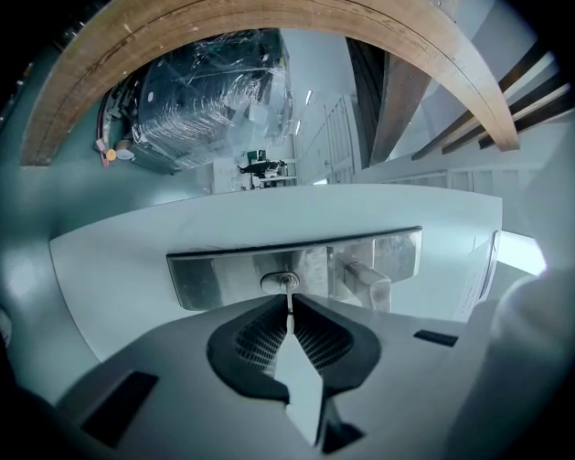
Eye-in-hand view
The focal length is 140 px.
> If I'm looking through this camera, how far away is pixel (315, 233)?
Roughly 6.0 inches.
> I want to know how far pixel (202, 262) is from the camera.
Roughly 5.5 inches.
> How far off is pixel (315, 233) from pixel (400, 217)?
Roughly 5.3 inches.
> Given pixel (410, 258) and pixel (232, 272), return the one closer to the camera.
Pixel (232, 272).
> Please report the distance between the lens and pixel (207, 127).
Roughly 21.3 inches.
> need distance pixel (202, 262) to pixel (378, 247)
Roughly 8.5 inches.
